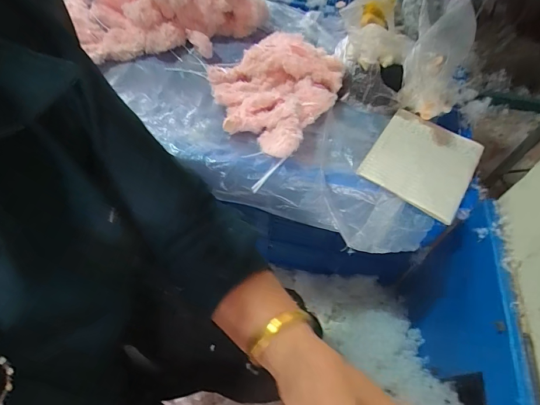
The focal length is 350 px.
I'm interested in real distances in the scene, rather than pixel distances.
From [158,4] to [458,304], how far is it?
839 millimetres

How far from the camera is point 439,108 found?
25.29 inches

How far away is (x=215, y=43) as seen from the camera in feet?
2.512

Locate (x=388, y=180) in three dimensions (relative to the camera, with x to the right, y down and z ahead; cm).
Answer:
(20.2, -3.7, 59.3)

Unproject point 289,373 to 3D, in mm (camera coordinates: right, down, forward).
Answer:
(15, 127, 260)

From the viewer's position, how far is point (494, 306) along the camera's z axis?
555 mm

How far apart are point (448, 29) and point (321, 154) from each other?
0.337 metres

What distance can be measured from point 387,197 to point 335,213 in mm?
95

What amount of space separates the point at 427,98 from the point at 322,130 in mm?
195

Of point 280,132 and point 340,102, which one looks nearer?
point 280,132

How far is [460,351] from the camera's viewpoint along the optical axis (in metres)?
0.617

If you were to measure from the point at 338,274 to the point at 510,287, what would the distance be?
0.474 m

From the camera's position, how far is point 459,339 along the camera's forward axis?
2.051 ft

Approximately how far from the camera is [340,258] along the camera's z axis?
2.782 feet

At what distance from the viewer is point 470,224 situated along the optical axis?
1.952 feet

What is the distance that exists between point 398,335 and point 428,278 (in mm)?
138

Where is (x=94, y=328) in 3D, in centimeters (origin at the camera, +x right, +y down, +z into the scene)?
(-12.7, 9.1, 25.3)

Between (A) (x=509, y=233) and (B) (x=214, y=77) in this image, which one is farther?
(B) (x=214, y=77)

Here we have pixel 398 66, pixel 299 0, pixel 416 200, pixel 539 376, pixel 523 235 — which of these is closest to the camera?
pixel 539 376

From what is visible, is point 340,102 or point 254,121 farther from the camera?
point 340,102

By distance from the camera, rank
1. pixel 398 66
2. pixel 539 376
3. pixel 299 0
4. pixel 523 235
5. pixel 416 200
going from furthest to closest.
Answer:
pixel 299 0
pixel 398 66
pixel 416 200
pixel 523 235
pixel 539 376

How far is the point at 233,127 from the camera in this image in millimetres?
625

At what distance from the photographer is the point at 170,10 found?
739 mm
